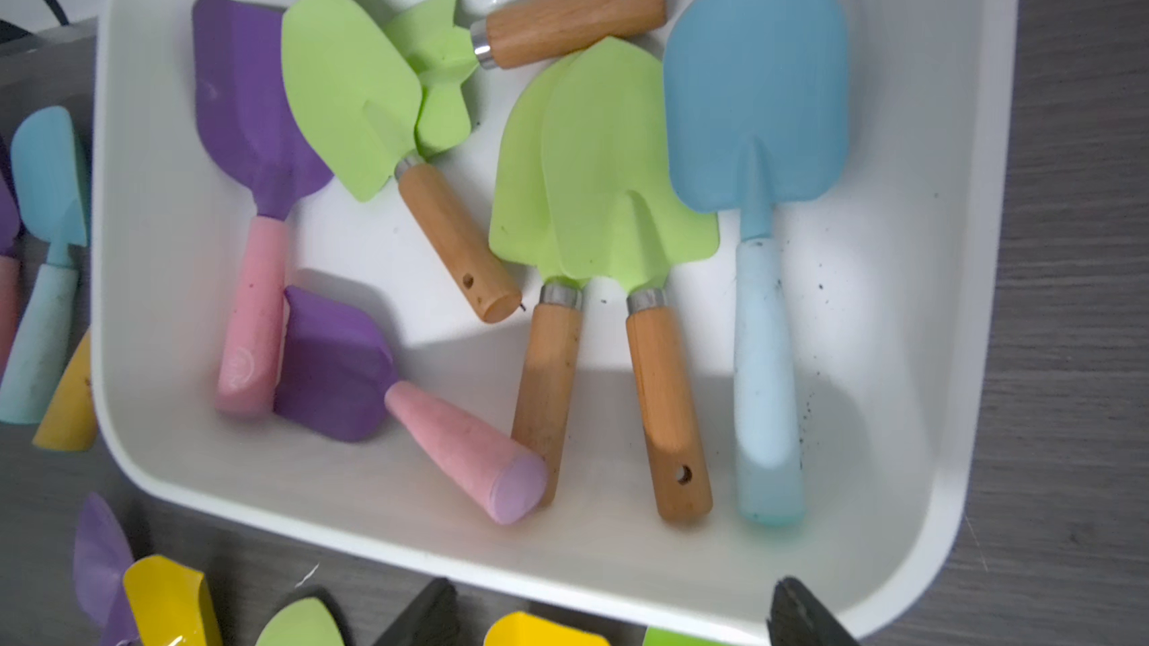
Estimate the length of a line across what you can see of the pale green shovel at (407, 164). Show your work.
Actual size ≈ 17.2 cm
Edges: (286, 12), (519, 304)
Size in the image = sqrt((519 - 286)^2 + (304 - 12)^2) = 374 px
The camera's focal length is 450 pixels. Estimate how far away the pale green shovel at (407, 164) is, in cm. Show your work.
Distance = focal length * actual size / size in the image = 450 * 17.2 / 374 = 20.7 cm
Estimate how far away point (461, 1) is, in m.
0.217
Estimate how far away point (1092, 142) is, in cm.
16.6
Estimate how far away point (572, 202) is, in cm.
19.5
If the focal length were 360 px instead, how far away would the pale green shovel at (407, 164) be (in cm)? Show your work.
Distance = focal length * actual size / size in the image = 360 * 17.2 / 374 = 16.6 cm
